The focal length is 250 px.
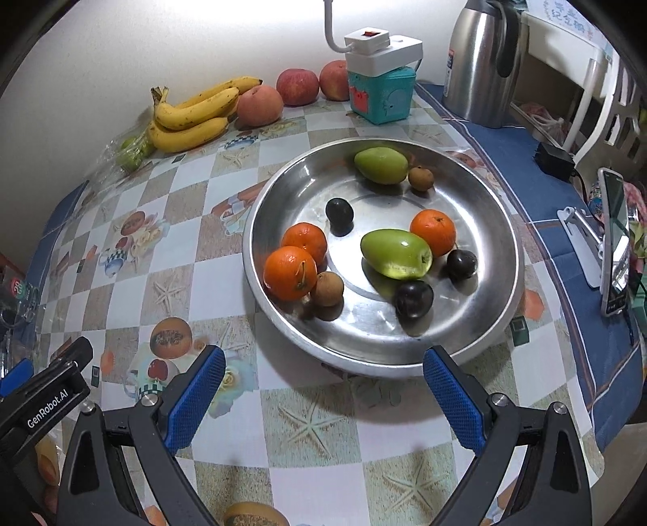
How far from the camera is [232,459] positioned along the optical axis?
0.469ft

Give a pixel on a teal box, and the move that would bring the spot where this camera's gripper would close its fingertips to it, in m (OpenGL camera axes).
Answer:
[382,95], offset (0.079, 0.277, -0.126)

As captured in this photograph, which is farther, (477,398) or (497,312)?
(497,312)

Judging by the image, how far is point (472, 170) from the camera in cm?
20.2

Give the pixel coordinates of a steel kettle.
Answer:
(483, 61)

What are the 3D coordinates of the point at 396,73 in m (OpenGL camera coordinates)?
(0.095, 0.263, -0.228)

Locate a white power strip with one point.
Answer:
(382,51)

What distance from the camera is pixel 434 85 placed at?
1.253 ft

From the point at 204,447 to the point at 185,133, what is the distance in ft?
1.40

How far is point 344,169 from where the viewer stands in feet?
0.81

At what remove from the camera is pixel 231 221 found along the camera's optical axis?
0.800 feet

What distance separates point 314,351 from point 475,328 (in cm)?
11.4

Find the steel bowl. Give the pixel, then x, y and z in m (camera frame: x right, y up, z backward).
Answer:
(502, 251), at (0.157, 0.023, -0.175)

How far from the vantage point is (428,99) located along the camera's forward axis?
341 millimetres

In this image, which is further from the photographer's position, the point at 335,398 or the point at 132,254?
the point at 132,254

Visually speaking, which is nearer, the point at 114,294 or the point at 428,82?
the point at 114,294

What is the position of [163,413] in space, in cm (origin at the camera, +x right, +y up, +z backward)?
(-5.2, -4.4, -6.0)

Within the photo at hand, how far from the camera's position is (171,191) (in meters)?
0.28

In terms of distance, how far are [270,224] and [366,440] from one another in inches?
7.48

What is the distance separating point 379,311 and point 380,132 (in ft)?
0.82

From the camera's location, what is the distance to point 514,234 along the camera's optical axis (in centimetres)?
16.5
